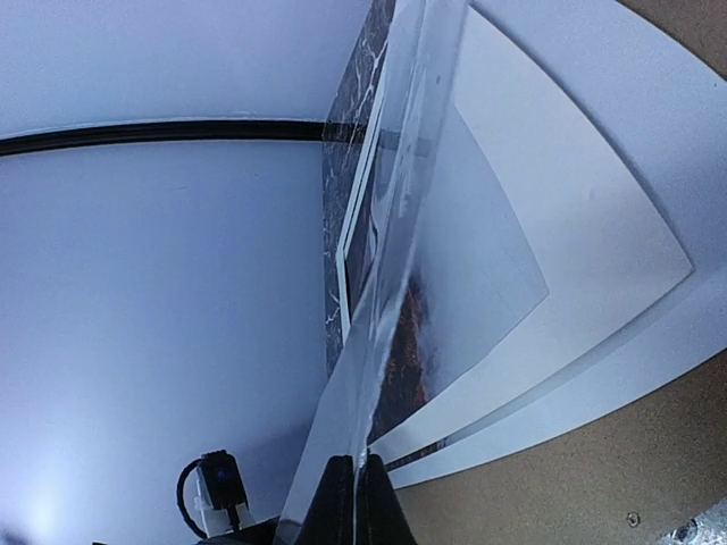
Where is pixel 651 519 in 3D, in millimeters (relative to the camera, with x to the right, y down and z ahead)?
(86, 70, 73)

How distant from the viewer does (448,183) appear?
20.0 centimetres

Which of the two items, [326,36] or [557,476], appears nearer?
[557,476]

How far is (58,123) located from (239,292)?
1.678 feet

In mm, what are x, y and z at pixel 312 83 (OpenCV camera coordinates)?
(-65, -306, 574)

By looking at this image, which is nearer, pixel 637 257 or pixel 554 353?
pixel 637 257

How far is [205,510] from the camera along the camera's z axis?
0.289 metres

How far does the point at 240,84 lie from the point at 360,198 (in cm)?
34.0

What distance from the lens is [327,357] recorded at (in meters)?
0.654

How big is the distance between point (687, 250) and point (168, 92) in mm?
701

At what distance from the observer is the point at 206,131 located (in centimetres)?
68.9

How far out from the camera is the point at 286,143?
0.744m

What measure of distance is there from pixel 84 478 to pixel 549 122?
895 millimetres

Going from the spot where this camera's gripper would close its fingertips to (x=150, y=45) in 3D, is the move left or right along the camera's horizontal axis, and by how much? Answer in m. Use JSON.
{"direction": "left", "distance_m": 0.284}

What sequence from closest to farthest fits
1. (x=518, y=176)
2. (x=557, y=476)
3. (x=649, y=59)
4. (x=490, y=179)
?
(x=649, y=59)
(x=557, y=476)
(x=518, y=176)
(x=490, y=179)

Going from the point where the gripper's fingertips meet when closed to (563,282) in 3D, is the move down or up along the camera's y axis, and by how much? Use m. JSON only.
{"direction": "up", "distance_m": 0.049}

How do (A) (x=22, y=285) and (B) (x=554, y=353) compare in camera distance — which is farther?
(A) (x=22, y=285)

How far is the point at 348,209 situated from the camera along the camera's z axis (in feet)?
1.567

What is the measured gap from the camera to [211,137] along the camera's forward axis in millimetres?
708

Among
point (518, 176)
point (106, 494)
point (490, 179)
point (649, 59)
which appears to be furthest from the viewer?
point (106, 494)

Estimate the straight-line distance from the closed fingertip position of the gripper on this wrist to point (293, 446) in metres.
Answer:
0.661

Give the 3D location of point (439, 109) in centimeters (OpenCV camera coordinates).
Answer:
(4.8, -9.3, 20.3)

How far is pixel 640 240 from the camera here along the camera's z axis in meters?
0.088

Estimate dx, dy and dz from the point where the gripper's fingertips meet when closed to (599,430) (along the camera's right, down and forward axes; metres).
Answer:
(0.078, -0.002, 0.006)

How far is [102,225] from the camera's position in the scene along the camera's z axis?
648mm

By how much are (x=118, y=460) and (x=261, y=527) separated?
0.515m
